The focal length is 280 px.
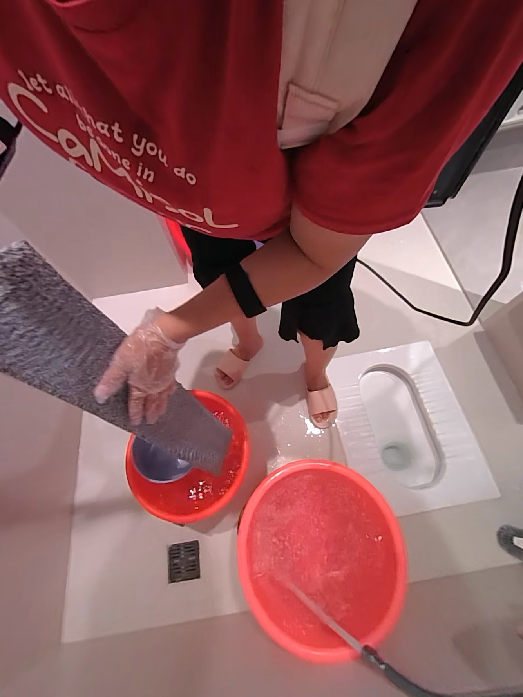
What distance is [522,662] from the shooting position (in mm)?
465

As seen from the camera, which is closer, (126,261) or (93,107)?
(93,107)

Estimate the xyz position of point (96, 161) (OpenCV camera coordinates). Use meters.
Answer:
(-0.126, -0.143, 0.217)

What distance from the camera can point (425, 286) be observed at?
52.62 inches

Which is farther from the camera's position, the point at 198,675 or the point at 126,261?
the point at 126,261

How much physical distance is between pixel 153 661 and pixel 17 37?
3.654 feet

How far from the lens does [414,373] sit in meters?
1.06

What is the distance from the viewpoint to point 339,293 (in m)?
0.58

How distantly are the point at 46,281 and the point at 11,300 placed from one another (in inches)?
1.38

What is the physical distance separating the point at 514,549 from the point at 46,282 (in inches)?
48.43

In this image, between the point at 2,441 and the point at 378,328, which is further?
the point at 378,328

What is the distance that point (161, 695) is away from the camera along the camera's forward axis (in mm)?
651

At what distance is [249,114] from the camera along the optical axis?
0.454ft

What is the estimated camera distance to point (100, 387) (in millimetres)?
348

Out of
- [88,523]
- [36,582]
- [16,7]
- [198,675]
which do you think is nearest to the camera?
[16,7]

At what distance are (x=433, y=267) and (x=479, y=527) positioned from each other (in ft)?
3.38

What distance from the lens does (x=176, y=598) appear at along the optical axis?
86.7 centimetres

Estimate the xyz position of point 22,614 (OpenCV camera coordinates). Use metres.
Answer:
(-0.613, 0.686, 0.731)

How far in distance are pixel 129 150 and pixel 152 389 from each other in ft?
0.90

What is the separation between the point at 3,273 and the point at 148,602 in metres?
1.06

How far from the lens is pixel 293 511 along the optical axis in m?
0.70

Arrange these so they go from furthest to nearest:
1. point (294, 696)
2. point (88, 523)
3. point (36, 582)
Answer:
point (88, 523), point (36, 582), point (294, 696)

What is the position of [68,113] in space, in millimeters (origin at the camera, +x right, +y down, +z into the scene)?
(-127, -155, 188)
